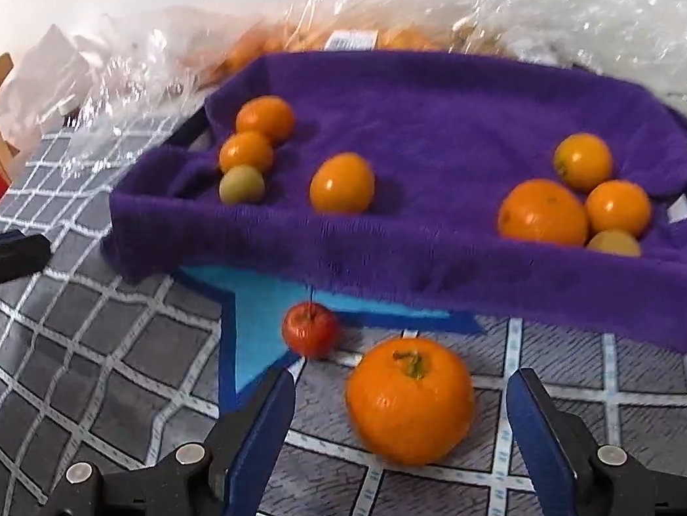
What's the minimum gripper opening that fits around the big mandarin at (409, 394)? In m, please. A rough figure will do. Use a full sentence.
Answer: In reality, the big mandarin at (409, 394) is 0.04m wide.
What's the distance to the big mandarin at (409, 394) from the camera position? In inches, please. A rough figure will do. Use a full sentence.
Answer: The depth of the big mandarin at (409, 394) is 5in.
